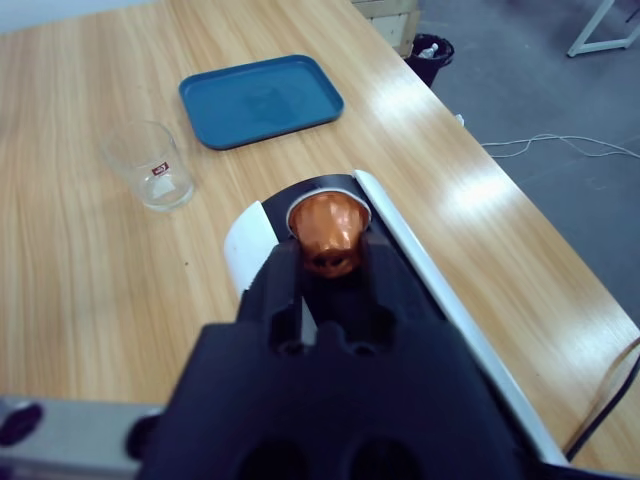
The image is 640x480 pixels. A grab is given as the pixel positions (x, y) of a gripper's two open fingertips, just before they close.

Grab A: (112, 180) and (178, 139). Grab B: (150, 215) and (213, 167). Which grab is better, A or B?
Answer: A

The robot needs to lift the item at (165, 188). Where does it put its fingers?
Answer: [[110, 178], [179, 141]]

